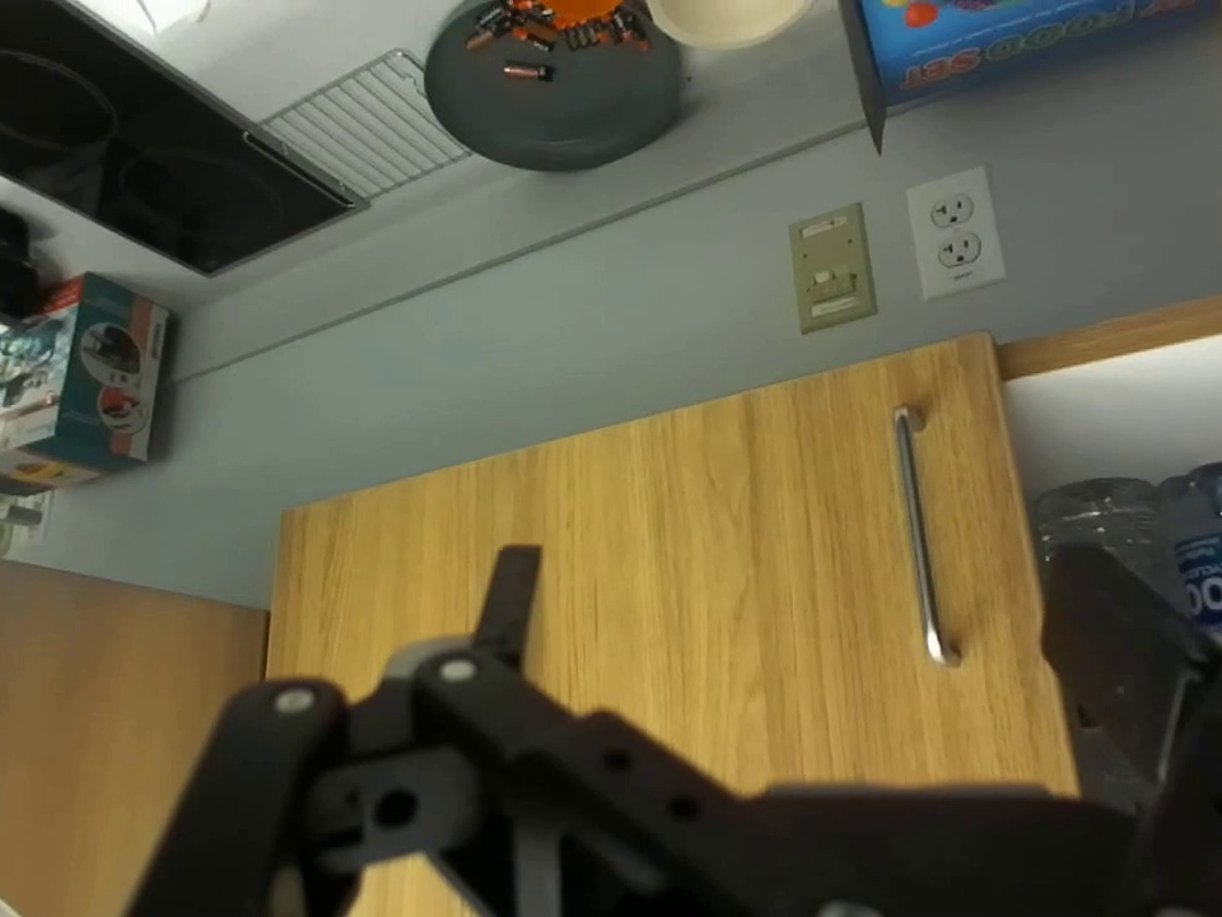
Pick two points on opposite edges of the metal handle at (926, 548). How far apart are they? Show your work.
Real size ≈ 10.8 cm
Edges: (905, 405), (944, 667)
Size in the image = √((944 - 905)² + (667 - 405)²) = 265 px
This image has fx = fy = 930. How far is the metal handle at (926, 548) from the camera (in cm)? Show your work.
Distance = focal length · real size / size in the image = 930 · 10.8 / 265 = 37.9 cm
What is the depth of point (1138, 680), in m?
0.13
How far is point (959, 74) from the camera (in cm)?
74.2
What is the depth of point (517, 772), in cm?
9.4
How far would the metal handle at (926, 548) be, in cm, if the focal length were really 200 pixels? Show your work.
Distance = focal length · real size / size in the image = 200 · 10.8 / 265 = 8.2 cm
